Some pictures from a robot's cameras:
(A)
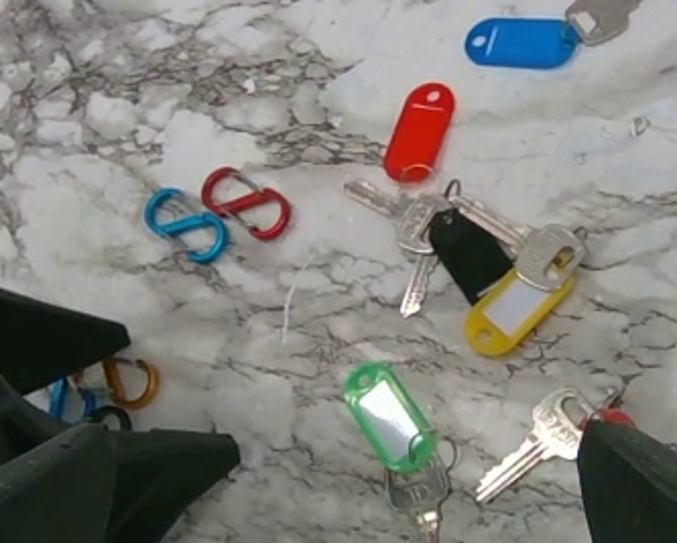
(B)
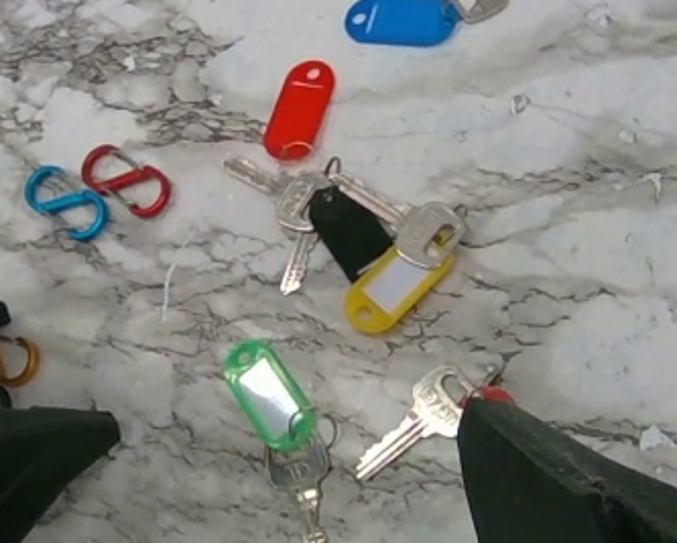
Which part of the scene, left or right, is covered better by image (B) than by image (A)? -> right
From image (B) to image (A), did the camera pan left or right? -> left
